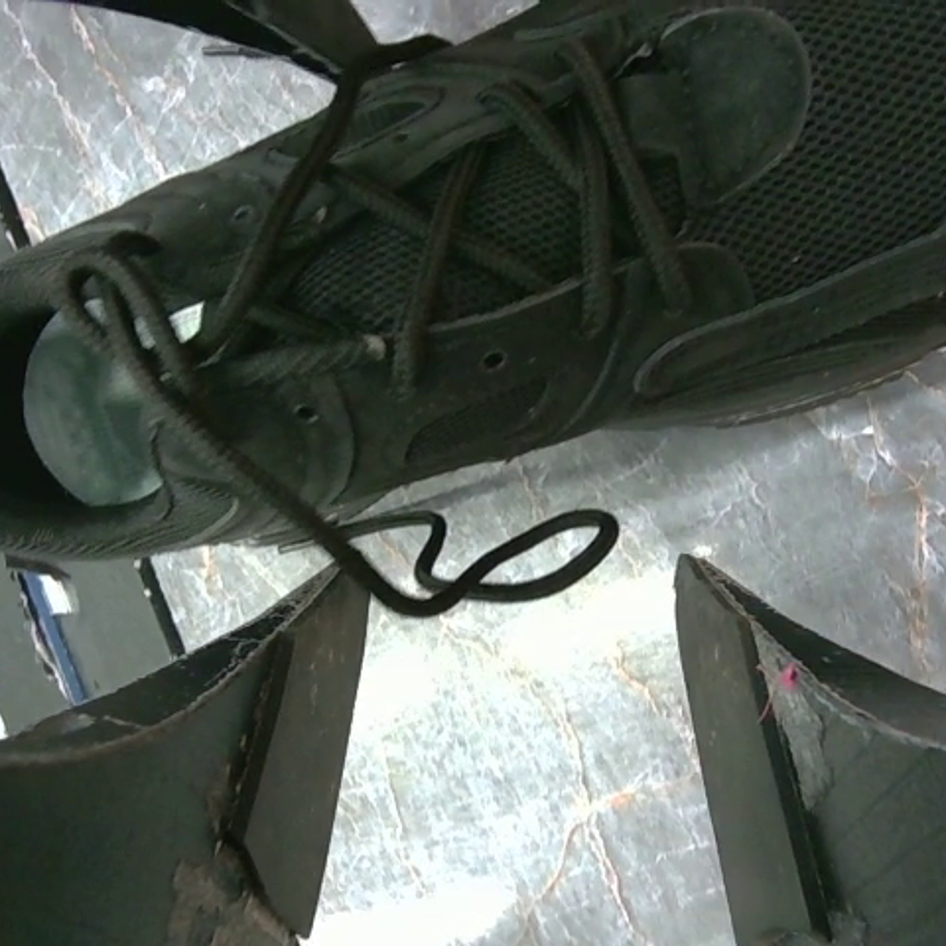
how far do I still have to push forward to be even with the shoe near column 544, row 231 Approximately 1 inch.
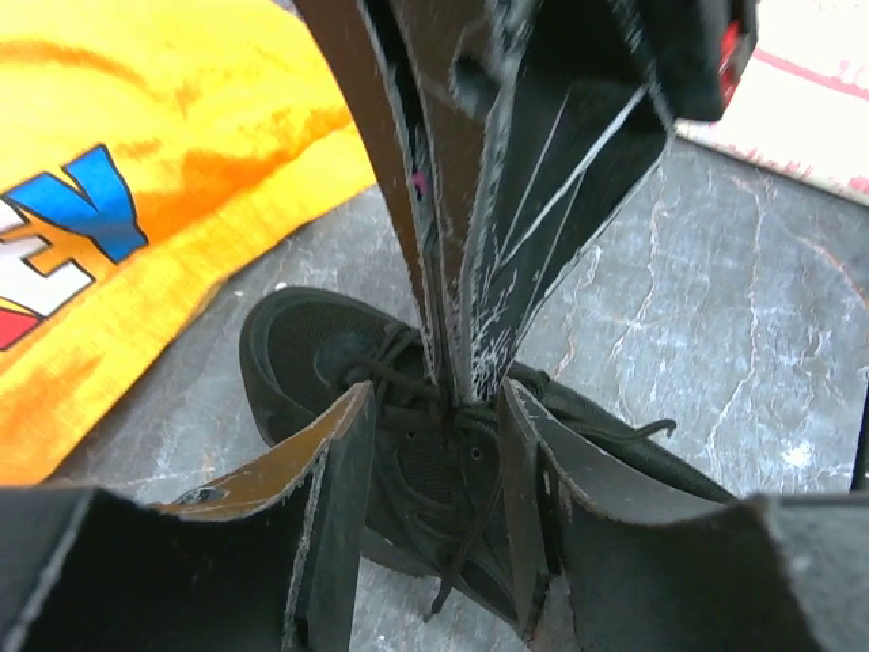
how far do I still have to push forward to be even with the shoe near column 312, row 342 Approximately 3 inches.
